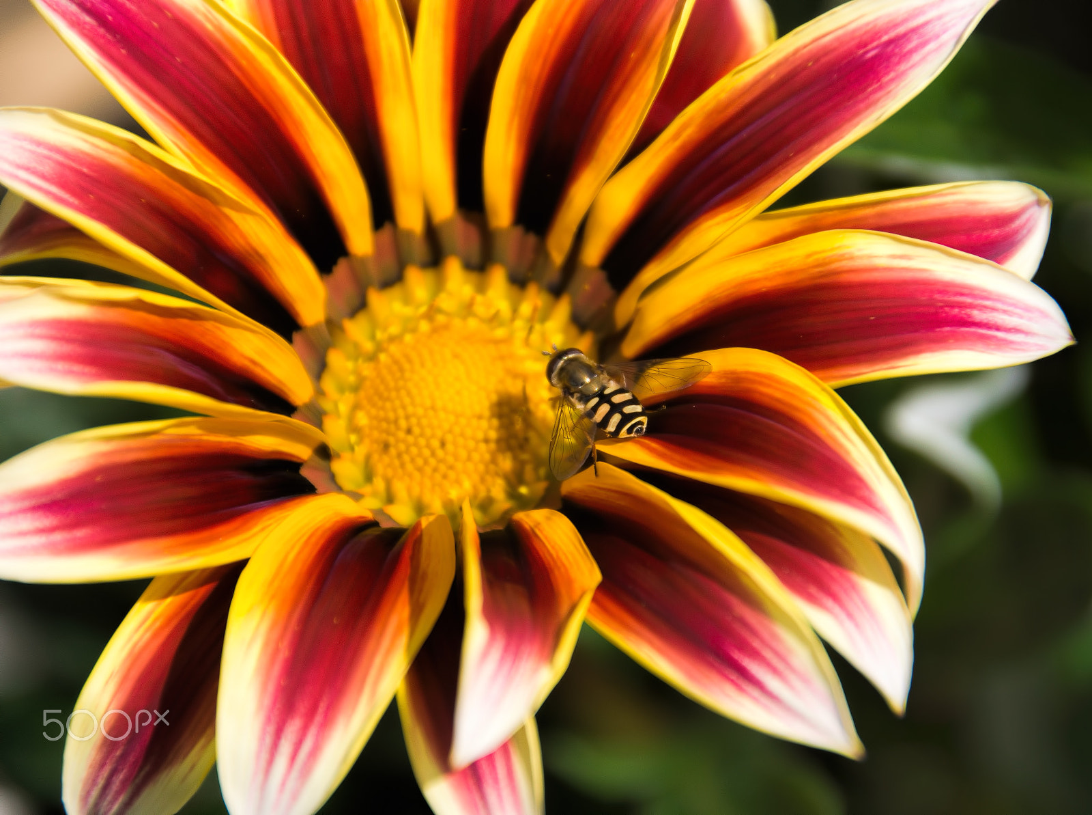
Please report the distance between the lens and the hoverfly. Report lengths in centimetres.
About 11.0 centimeters
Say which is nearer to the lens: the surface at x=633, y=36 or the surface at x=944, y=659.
The surface at x=633, y=36
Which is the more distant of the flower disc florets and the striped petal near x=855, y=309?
The flower disc florets
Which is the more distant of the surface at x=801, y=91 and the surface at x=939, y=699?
The surface at x=939, y=699
